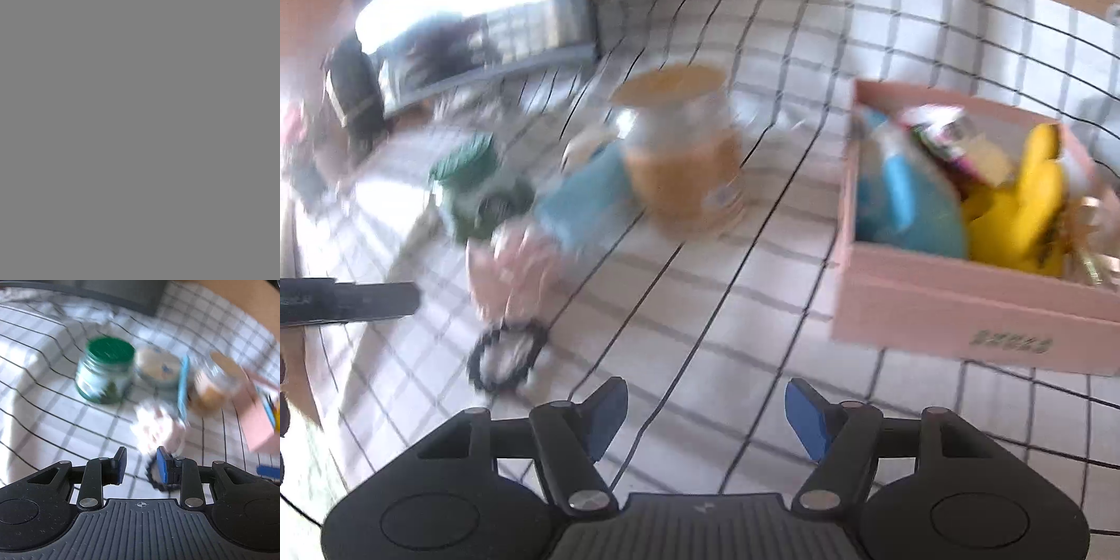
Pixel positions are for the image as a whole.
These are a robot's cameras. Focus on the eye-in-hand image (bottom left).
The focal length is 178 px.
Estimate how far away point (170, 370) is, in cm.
31.4
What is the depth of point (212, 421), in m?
0.325
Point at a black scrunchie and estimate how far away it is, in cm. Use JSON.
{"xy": [152, 478], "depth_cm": 21.5}
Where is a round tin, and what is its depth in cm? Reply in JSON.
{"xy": [157, 367], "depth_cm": 31.1}
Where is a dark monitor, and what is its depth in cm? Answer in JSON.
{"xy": [117, 281], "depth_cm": 28.8}
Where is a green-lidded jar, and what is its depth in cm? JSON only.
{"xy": [104, 372], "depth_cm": 21.0}
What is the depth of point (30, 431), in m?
0.199
